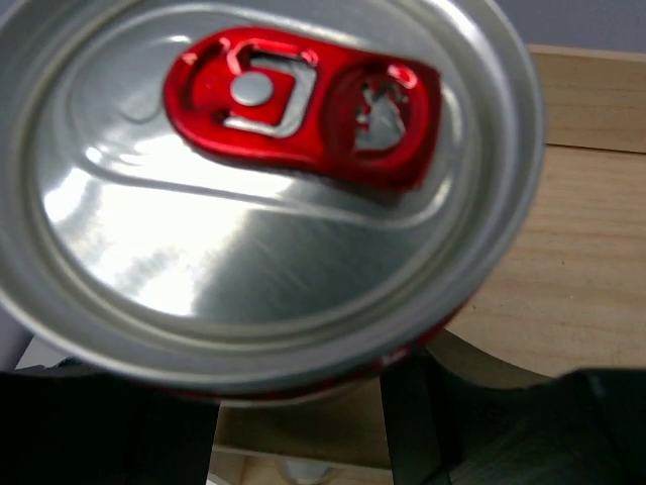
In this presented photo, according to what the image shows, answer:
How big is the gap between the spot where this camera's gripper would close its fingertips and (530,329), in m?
0.099

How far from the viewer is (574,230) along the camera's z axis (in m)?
0.201

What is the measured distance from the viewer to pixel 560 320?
0.171 m

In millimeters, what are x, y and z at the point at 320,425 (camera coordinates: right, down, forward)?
(0, 67, 146)

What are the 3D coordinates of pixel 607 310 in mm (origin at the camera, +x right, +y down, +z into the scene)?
(127, 29, 174)

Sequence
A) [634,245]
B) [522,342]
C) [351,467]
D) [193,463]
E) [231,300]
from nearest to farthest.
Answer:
1. [231,300]
2. [193,463]
3. [351,467]
4. [522,342]
5. [634,245]

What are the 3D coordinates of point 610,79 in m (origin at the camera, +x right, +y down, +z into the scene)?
(0.151, -0.087, 0.205)

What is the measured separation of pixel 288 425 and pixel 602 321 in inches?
5.57

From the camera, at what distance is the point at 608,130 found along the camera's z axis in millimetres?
227

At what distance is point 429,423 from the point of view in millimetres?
71

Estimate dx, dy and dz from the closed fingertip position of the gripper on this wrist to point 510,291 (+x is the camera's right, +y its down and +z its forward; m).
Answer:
(0.092, 0.003, 0.030)

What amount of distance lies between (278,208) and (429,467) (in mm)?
56

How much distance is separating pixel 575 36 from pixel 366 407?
1.103 feet

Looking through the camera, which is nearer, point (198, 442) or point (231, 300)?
point (231, 300)

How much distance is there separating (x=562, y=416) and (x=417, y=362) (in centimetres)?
4.4

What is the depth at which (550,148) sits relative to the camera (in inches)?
9.36

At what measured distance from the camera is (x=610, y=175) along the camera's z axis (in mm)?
225

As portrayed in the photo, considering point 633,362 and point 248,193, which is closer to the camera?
point 248,193

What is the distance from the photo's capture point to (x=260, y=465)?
1.048 ft

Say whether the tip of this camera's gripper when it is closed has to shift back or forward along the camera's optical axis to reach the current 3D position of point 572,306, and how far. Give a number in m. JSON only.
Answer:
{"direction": "forward", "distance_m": 0.026}

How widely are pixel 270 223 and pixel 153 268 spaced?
19 millimetres

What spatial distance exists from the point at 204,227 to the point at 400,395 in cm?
6.5

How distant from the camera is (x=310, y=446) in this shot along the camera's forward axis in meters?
0.142

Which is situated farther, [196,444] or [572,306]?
[572,306]

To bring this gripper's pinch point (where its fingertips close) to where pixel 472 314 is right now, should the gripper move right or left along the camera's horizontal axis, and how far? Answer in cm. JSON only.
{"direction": "right", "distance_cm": 7.2}

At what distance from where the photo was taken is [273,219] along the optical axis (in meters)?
0.061

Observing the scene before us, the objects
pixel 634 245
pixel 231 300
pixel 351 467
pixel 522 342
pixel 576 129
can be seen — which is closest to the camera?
pixel 231 300
